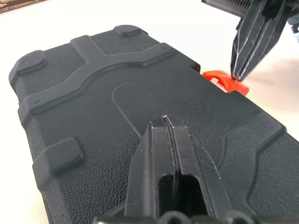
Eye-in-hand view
Question: Please report the distance between the lens and the latch at <224, 79>.
(A) 260mm
(B) 149mm
Answer: (B)

Question: Does the point at <52, 79> lie beyond 60mm of the camera?
(A) Yes
(B) No
Answer: (A)

Question: Distance to the point at <103, 211> exceeds distance to the point at <162, 161> by how much, in mm? No need to be exact.
Answer: 28mm

Question: In this image, which is closer: the point at <77, 191> or the point at <138, 179>?
(A) the point at <77, 191>
(B) the point at <138, 179>
Answer: (B)

Question: Need depth of the point at <112, 203> from the camera.
(A) 90mm
(B) 41mm
(C) 19mm
Answer: (A)

Question: What depth would a depth sensor at the camera report for the point at <179, 65>?
(A) 159mm
(B) 244mm
(C) 103mm
Answer: (A)

